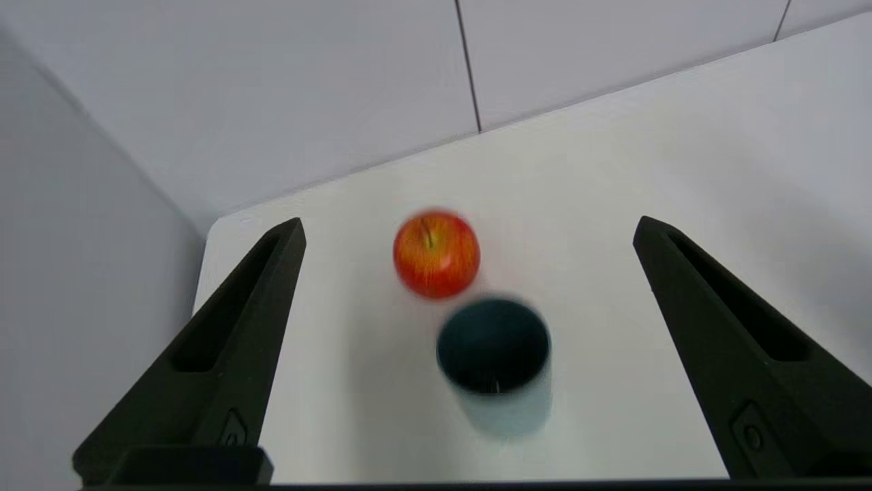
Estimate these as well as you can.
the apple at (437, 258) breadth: 2.9 in
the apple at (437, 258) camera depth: 14.3 in
